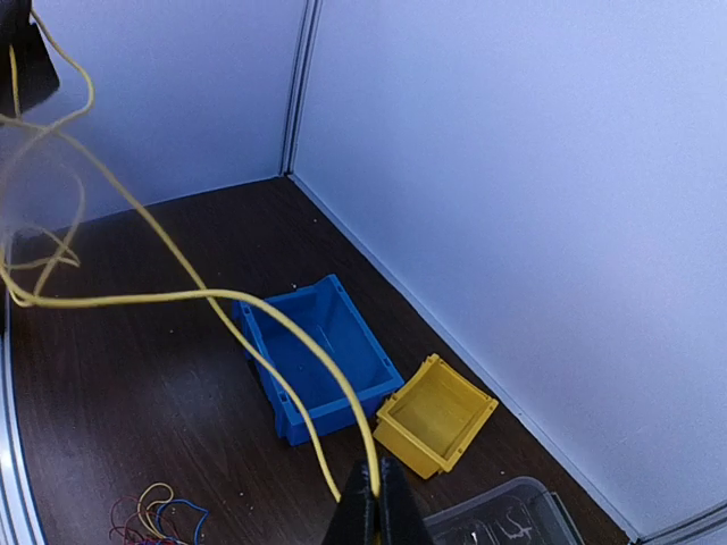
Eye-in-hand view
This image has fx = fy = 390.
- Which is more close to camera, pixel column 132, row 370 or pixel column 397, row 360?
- Pixel column 132, row 370
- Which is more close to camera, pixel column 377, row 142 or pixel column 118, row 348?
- Pixel column 118, row 348
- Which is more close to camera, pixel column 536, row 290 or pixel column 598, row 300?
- Pixel column 598, row 300
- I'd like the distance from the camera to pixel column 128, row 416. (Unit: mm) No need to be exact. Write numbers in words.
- Four hundred thirty-five millimetres
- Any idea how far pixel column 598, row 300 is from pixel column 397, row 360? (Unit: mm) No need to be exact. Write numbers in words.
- Three hundred thirty-two millimetres
